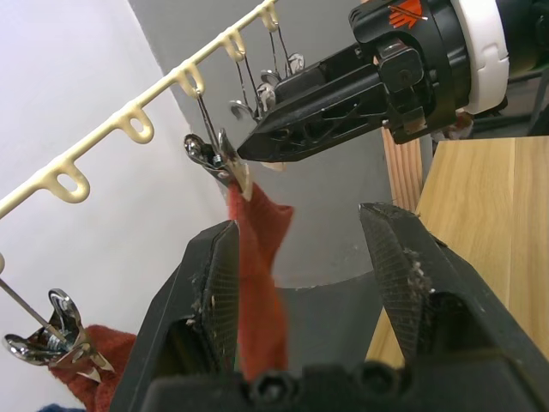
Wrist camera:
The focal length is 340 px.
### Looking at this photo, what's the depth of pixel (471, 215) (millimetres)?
366 millimetres

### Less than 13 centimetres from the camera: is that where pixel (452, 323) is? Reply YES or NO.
YES

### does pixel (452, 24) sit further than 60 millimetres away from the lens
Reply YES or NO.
YES

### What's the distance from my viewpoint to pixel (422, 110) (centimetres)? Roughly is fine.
14 centimetres

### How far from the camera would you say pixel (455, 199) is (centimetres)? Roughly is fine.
39 centimetres

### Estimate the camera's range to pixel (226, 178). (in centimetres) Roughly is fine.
16 centimetres

